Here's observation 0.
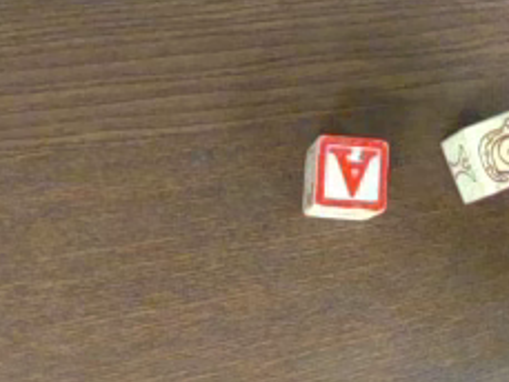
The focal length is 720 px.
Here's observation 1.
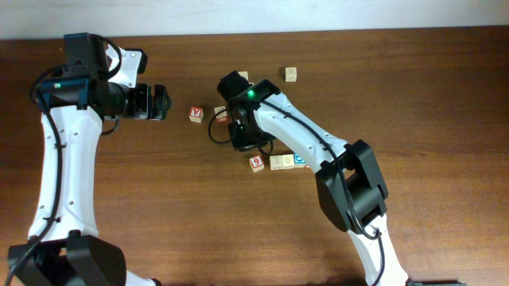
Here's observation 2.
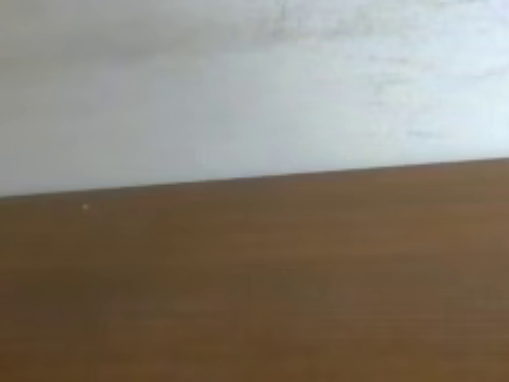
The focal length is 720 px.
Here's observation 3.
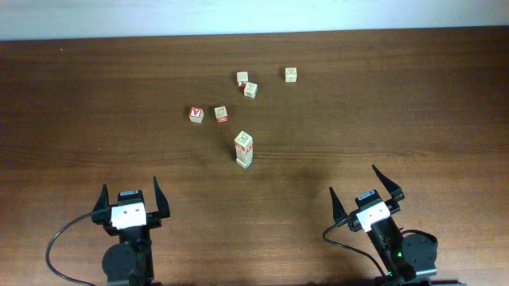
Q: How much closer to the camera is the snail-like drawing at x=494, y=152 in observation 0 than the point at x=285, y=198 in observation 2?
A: 307 mm.
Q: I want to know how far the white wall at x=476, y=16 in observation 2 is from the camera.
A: 562 mm.
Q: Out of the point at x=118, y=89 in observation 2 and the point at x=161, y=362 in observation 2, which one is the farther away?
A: The point at x=118, y=89 in observation 2.
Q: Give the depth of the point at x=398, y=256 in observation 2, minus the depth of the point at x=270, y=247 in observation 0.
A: 168 mm.
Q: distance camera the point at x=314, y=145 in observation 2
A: 639 mm.
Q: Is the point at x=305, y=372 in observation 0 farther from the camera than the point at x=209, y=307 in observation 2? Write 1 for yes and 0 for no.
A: 0
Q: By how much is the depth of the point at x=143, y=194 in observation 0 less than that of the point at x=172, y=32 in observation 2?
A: 312 mm.
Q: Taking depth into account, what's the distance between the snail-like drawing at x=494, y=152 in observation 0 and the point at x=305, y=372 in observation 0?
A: 124 mm.
